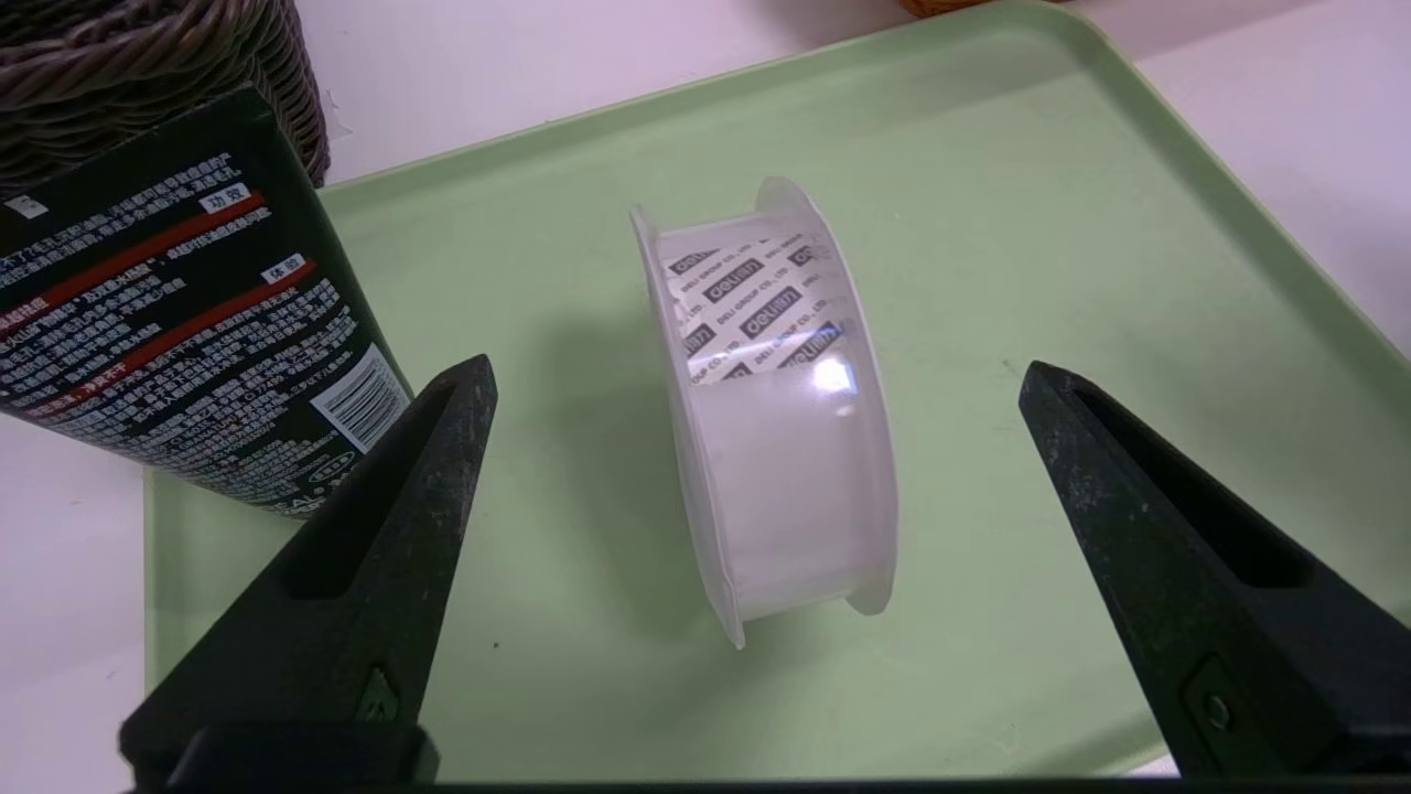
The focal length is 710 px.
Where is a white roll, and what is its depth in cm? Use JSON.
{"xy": [773, 431], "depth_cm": 12.7}
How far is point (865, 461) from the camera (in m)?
0.13
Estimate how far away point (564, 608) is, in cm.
20.7
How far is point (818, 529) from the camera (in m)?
0.13
